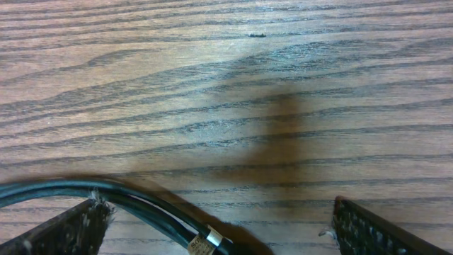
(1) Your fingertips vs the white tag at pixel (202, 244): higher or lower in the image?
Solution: higher
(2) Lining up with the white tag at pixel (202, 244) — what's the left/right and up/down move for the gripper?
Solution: 0.010 meters to the left, then 0.018 meters down
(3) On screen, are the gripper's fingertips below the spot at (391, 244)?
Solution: no
